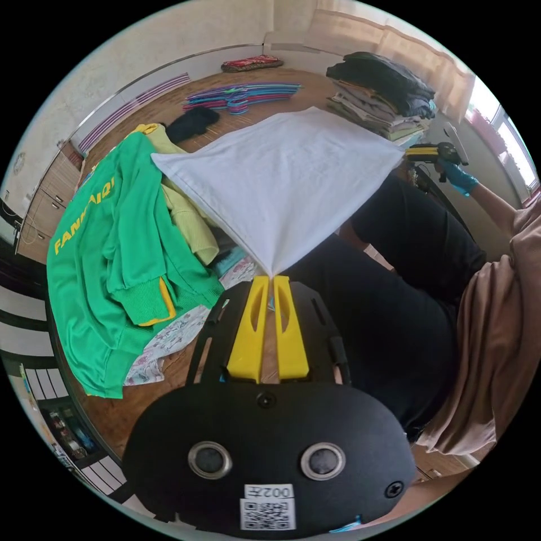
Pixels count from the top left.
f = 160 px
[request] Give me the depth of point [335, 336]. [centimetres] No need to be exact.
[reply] Point [335, 336] sits about 7 centimetres away.
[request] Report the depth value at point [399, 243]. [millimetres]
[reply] I'd say 285 millimetres.
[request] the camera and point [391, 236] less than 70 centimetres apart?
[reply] Yep.
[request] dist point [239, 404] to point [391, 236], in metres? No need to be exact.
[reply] Best guess: 0.41 metres.
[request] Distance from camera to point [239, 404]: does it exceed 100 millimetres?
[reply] Nope.
